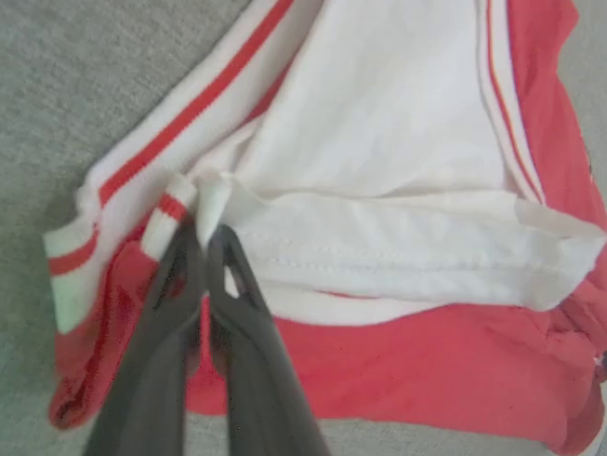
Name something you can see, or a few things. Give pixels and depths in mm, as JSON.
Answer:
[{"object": "jersey", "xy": [429, 355], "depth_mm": 206}]

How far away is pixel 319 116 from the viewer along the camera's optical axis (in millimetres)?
125

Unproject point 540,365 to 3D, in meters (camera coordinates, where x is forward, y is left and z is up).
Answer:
(0.301, -0.132, -0.078)

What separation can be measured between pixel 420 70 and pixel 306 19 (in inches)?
1.72

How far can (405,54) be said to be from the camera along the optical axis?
142 mm

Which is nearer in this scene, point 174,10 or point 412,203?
point 174,10

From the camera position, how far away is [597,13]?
0.848 ft

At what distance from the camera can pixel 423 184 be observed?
0.161 metres

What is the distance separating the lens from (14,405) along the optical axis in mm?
95

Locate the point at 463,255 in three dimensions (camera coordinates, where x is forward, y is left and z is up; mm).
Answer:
(170, -52, -9)

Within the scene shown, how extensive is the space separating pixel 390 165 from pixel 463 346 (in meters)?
0.114

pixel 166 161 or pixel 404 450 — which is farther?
pixel 404 450

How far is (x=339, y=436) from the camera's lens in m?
0.190

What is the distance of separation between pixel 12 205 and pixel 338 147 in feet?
0.280

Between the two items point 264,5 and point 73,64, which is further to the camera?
point 264,5

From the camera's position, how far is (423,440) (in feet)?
0.793

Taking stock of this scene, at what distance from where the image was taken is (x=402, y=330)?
7.29 inches

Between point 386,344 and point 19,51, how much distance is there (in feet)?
0.503
